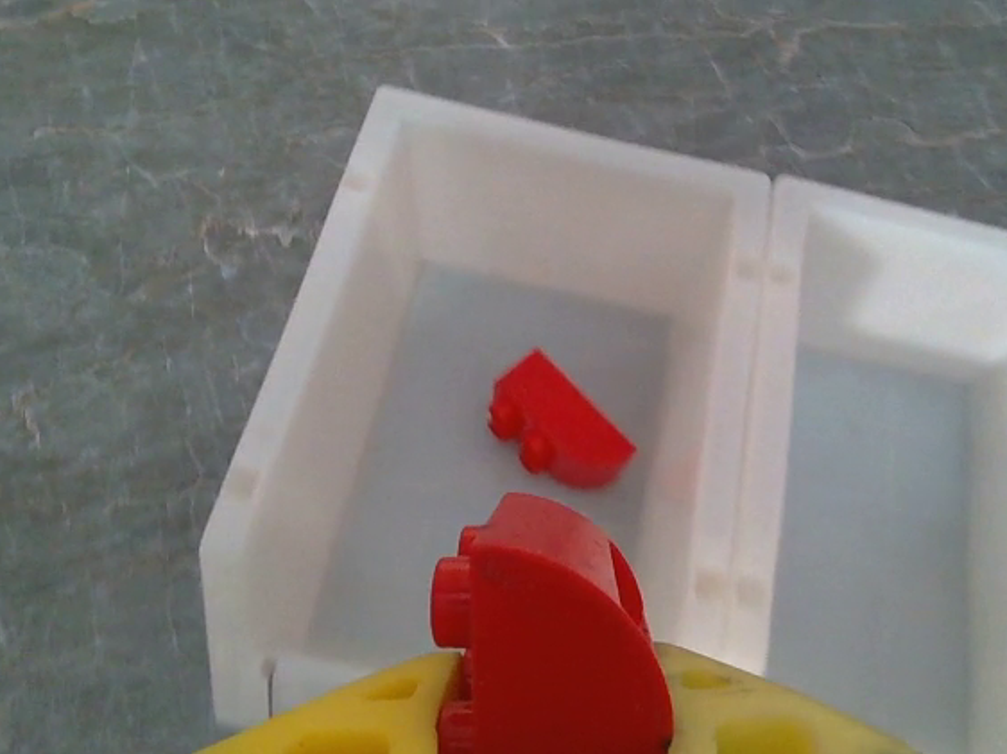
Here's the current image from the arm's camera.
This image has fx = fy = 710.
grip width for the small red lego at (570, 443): 3.0 centimeters
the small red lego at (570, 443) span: 4.9 centimeters
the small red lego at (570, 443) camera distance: 22.1 centimeters
